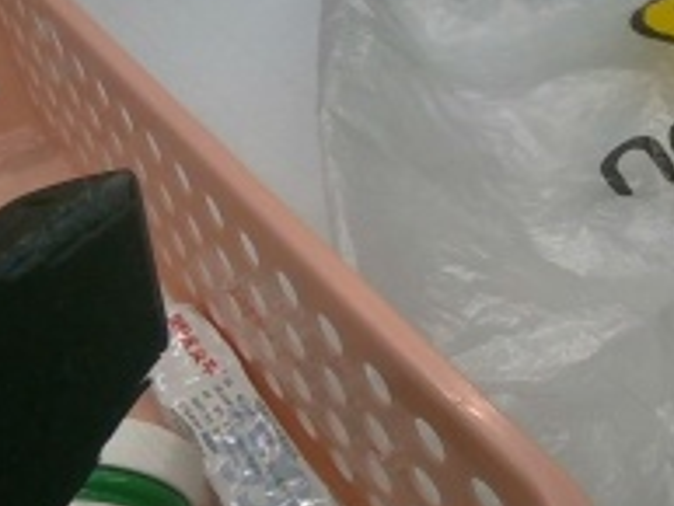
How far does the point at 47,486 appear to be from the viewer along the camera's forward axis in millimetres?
70

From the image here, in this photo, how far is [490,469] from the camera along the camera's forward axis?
0.381ft

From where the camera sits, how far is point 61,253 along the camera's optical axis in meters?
0.072

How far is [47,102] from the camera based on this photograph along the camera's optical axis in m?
0.282

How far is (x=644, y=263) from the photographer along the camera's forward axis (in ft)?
0.778

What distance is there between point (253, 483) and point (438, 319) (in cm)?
7.5

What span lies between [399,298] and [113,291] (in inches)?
6.56

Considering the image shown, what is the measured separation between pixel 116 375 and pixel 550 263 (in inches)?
7.34

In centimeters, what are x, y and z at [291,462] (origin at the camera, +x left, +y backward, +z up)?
(1.0, -18.9, -5.1)

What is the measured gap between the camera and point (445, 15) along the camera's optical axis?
339 millimetres

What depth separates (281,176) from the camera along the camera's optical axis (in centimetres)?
28.9

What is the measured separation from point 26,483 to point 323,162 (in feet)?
0.755

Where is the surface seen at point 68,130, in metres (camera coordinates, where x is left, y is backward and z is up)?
(0.087, -0.275, 0.041)

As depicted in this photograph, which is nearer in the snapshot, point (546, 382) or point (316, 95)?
point (546, 382)

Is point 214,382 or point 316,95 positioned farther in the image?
point 316,95

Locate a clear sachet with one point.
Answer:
(253, 497)

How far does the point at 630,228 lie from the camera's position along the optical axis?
0.248m

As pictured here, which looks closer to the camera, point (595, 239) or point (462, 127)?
point (595, 239)
